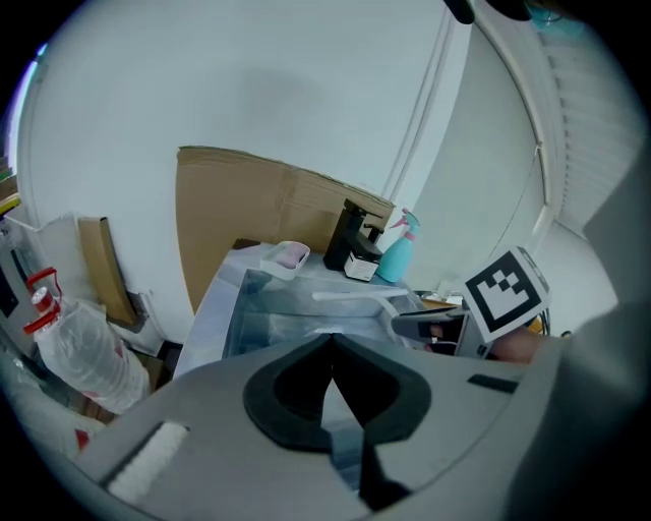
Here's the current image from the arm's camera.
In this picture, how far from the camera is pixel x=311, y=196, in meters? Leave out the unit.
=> 0.373
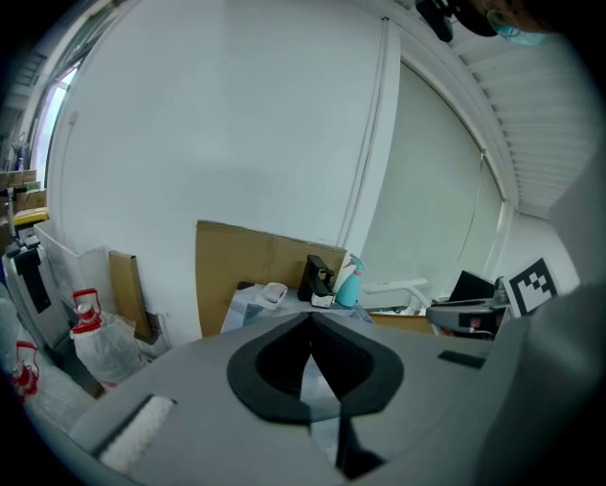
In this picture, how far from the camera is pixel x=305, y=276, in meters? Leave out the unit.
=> 0.501
